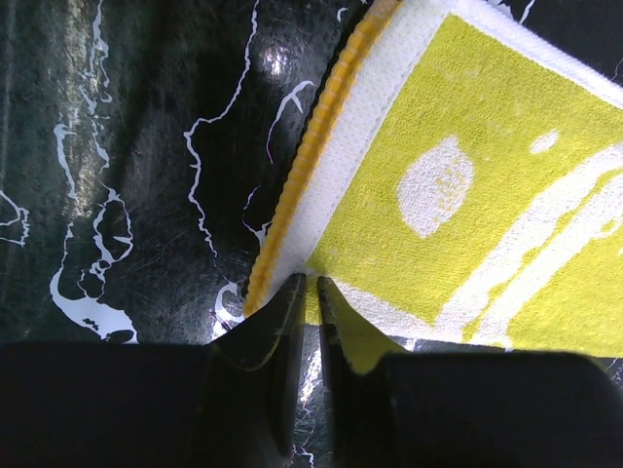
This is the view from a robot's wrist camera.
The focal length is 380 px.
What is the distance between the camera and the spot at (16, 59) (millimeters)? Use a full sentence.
The camera is separated from the spot at (16, 59) by 92 mm.
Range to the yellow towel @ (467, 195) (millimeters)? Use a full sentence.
The camera sees the yellow towel @ (467, 195) at a depth of 146 mm.
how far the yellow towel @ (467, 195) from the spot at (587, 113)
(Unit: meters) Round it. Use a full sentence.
Measured point to point, the yellow towel @ (467, 195) and the spot at (587, 113) are 0.05 m apart.
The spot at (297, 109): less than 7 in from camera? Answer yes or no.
yes
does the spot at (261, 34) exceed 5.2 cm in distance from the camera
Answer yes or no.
yes
